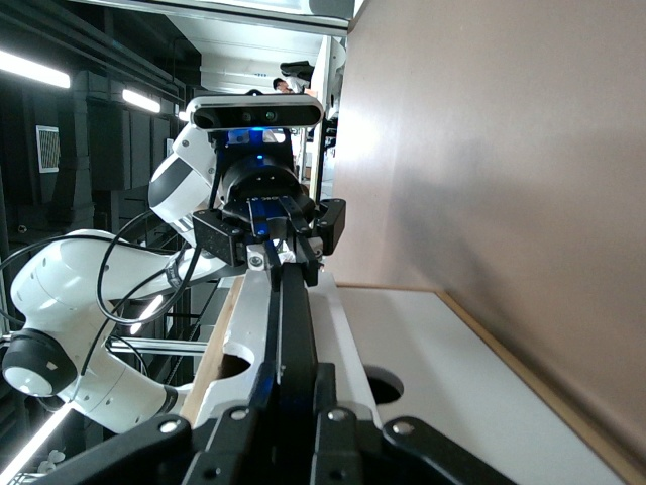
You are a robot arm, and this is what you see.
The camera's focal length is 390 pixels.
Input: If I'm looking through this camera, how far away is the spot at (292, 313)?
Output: 0.184 m.
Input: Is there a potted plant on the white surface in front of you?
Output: No
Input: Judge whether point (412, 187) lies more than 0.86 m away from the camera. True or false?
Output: False.
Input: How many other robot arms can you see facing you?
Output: One
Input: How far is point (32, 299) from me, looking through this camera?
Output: 0.494 m.
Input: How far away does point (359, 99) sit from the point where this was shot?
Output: 0.929 m.
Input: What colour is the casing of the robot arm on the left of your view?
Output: White
